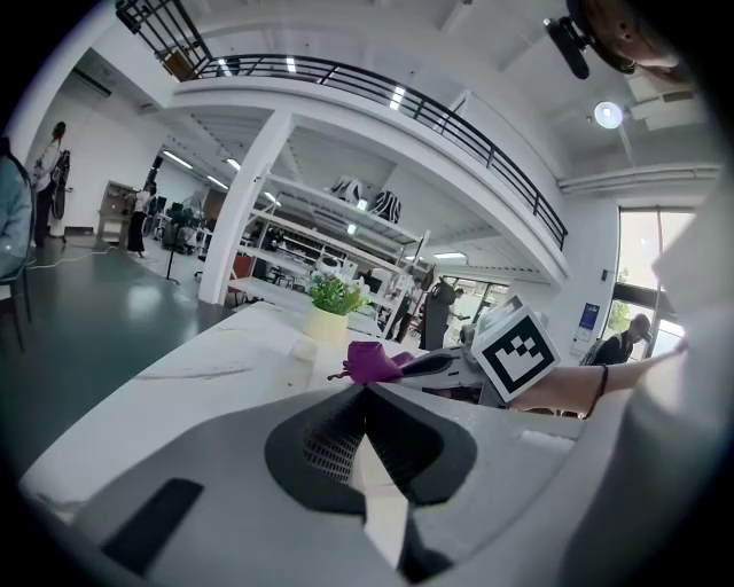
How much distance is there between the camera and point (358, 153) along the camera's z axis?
2.117m

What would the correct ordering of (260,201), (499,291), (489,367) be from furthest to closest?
(260,201) → (499,291) → (489,367)

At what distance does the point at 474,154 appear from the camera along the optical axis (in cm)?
182.6

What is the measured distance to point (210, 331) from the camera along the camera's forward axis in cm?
26.8

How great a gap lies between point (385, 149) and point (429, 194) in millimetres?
1117

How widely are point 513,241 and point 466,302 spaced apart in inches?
91.12

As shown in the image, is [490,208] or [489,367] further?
[490,208]

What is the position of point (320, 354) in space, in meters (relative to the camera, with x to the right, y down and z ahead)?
(-0.097, 0.137, 0.373)

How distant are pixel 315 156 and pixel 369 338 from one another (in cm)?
332.9

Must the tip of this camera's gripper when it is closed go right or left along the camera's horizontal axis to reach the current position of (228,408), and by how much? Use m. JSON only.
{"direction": "left", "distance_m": 0.171}

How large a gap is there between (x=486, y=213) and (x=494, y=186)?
14.89 inches

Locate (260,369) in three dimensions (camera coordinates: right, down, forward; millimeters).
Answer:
(-169, 125, 248)

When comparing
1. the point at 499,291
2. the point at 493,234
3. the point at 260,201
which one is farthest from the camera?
the point at 260,201

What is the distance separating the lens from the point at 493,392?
125mm

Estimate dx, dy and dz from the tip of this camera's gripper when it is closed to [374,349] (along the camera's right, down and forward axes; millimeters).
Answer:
(7, 23, 124)

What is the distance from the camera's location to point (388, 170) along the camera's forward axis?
228.7 centimetres

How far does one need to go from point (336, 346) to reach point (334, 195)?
1816mm

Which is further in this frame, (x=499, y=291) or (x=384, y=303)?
(x=499, y=291)

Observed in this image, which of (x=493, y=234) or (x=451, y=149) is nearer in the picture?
(x=451, y=149)

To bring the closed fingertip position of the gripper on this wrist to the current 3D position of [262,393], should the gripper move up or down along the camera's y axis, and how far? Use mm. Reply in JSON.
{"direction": "down", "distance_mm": 87}

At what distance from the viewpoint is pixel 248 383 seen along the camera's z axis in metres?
0.209

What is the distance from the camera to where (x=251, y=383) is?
212mm

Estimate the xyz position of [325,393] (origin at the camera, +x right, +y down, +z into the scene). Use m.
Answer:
(-0.022, 0.058, 0.091)

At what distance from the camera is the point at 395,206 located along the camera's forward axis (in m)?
1.820

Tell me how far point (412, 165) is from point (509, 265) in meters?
3.284

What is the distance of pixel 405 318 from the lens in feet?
8.748

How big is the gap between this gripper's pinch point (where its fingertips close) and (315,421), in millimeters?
57
